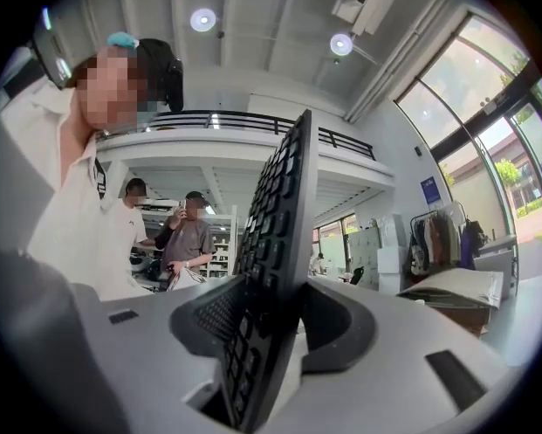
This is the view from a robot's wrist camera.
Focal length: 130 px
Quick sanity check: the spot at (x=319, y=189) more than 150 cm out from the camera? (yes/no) yes
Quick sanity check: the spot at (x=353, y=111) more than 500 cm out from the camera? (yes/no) no
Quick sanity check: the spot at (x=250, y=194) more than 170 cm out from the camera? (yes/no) yes
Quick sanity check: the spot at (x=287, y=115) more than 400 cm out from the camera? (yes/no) no
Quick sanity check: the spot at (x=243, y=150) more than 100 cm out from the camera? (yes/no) yes
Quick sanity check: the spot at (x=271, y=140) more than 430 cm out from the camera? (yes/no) no
